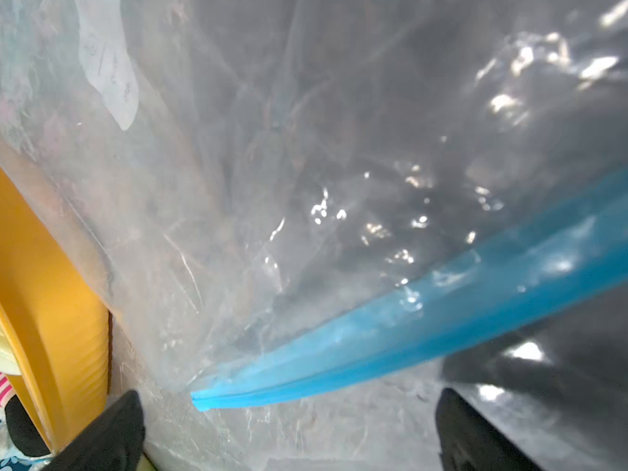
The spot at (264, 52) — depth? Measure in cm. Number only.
9.2
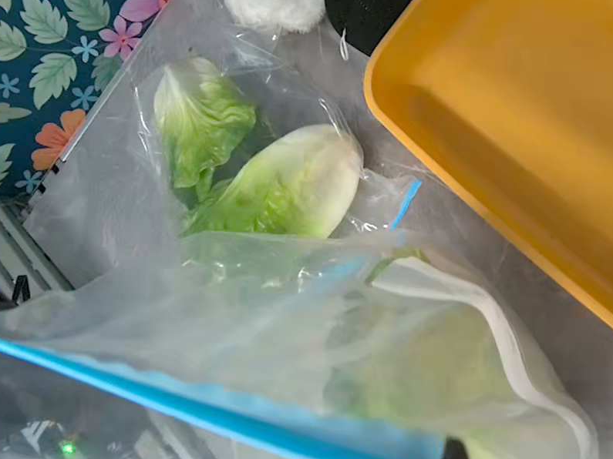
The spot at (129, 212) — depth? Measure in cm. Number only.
68.4
